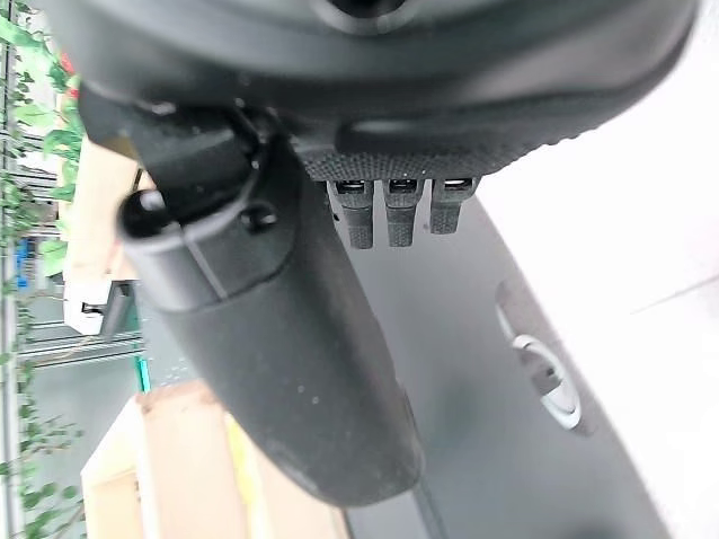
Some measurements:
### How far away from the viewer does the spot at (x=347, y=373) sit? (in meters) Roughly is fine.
0.08 m.

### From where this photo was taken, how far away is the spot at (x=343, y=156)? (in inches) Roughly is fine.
3 in.

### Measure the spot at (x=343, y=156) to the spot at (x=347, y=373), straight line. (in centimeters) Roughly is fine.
5 cm.

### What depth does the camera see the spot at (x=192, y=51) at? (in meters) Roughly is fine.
0.04 m.

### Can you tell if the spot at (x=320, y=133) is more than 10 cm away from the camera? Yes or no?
No.

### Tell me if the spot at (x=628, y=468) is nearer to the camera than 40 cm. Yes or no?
No.

